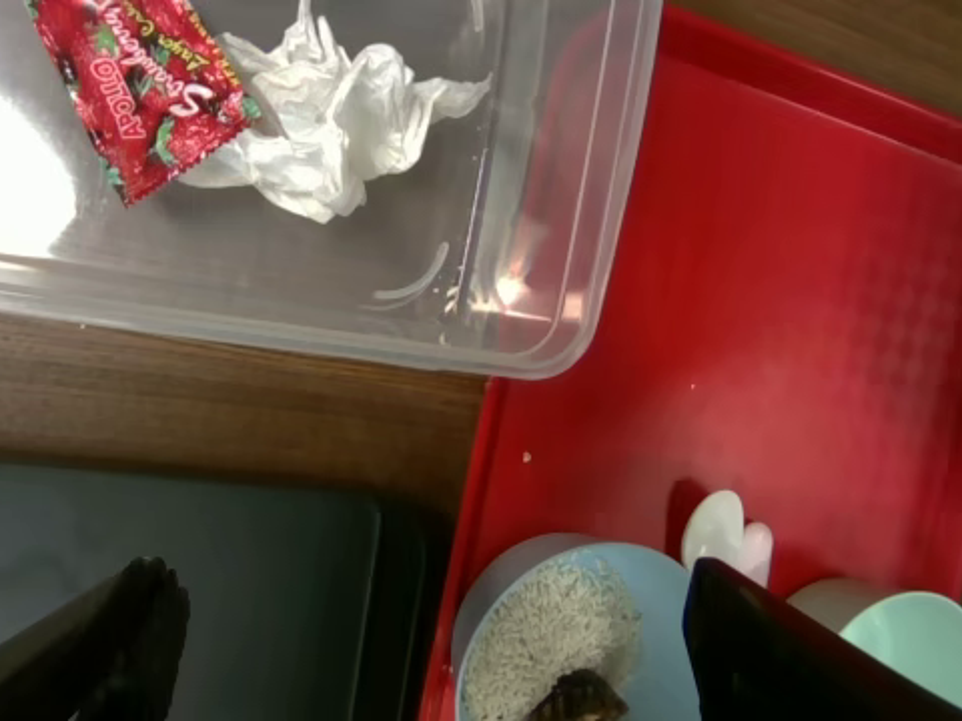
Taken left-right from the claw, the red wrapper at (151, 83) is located 95 mm to the left.
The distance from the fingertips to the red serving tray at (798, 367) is 301 mm.
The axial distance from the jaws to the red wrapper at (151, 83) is 163 mm.
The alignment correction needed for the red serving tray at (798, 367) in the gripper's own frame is 185 mm to the right and 75 mm down.
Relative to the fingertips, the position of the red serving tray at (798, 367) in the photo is higher.
